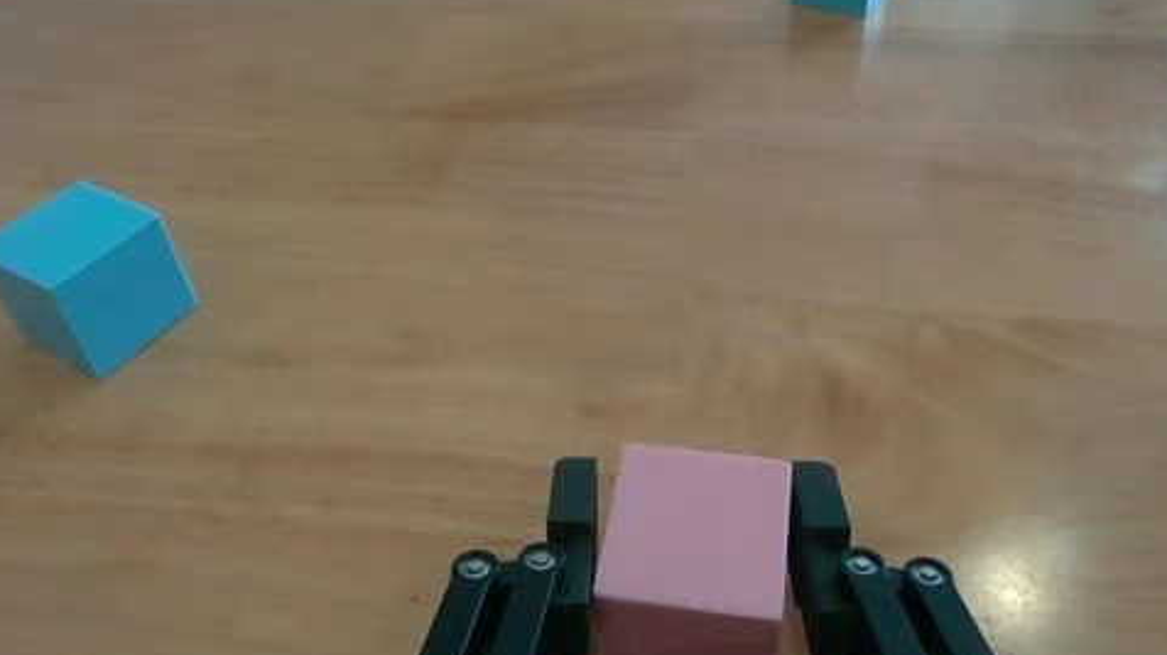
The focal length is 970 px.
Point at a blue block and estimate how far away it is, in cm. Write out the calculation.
Location: (87, 271)
Endpoints: (18, 323), (166, 231)
Apparent size = sqrt((166 - 18)^2 + (323 - 231)^2) = 174 px
Physical size ≈ 4.1 cm
Depth = focal length * physical size / apparent size = 970 * 4.1 / 174 = 22.9 cm
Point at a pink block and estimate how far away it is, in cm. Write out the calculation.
Location: (690, 572)
Endpoints: (599, 560), (786, 568)
Apparent size = sqrt((786 - 599)^2 + (568 - 560)^2) = 187 px
Physical size ≈ 2.8 cm
Depth = focal length * physical size / apparent size = 970 * 2.8 / 187 = 14.5 cm
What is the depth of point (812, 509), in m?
0.159
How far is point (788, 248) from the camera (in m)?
0.259
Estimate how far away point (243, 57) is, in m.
0.348
